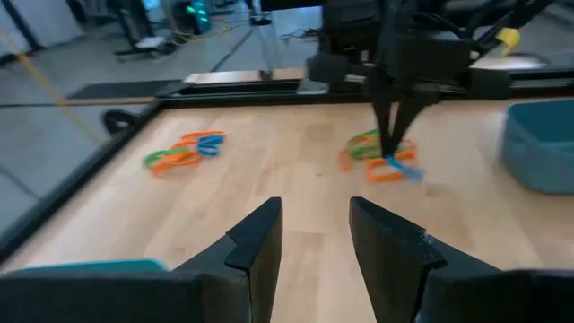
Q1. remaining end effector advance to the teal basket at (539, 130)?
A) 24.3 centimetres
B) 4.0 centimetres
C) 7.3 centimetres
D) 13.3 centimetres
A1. A) 24.3 centimetres

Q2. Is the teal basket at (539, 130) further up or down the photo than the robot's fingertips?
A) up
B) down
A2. A) up

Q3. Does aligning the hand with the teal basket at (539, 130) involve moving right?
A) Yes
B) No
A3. A) Yes

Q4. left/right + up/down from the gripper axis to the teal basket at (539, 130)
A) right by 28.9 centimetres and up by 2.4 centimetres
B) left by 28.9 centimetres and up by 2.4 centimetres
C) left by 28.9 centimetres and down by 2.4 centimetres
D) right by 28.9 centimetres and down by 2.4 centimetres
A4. D) right by 28.9 centimetres and down by 2.4 centimetres

